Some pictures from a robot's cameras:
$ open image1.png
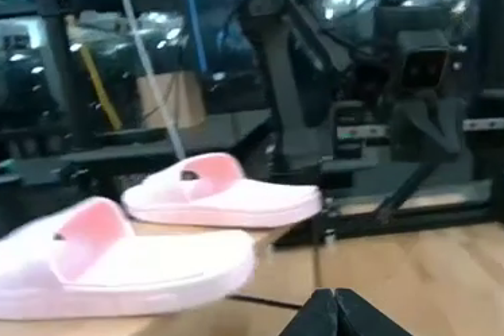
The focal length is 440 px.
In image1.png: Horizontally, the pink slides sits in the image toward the left.
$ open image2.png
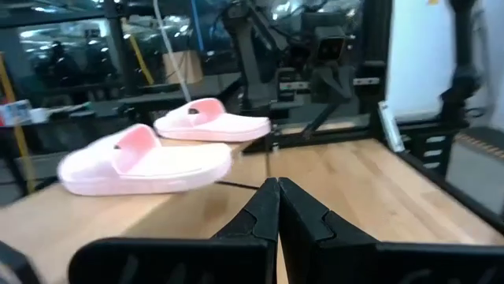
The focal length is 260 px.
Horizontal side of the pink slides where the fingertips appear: right
